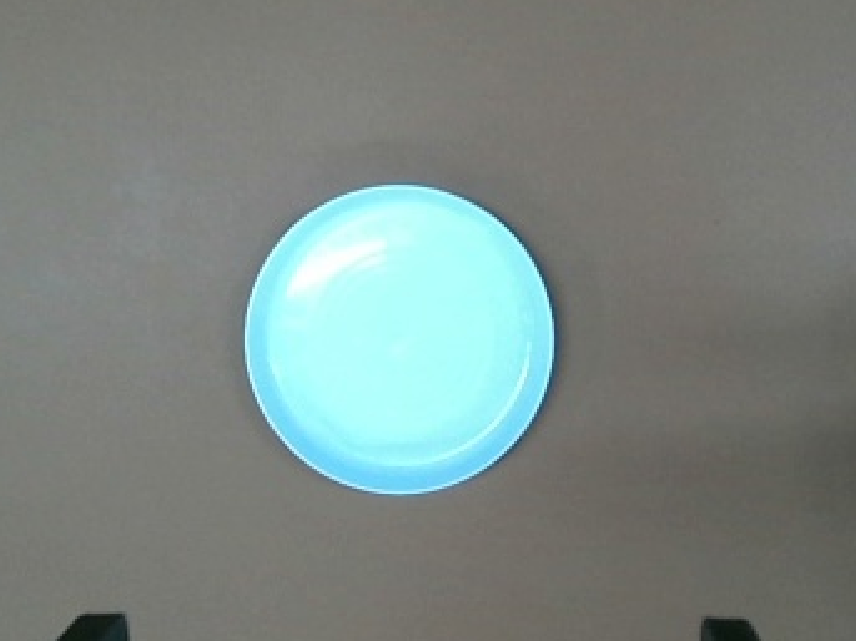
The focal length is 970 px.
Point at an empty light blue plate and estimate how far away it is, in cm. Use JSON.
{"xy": [398, 337], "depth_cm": 59.2}
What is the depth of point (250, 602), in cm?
60.1
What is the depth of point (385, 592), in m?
0.60
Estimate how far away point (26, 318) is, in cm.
60.2
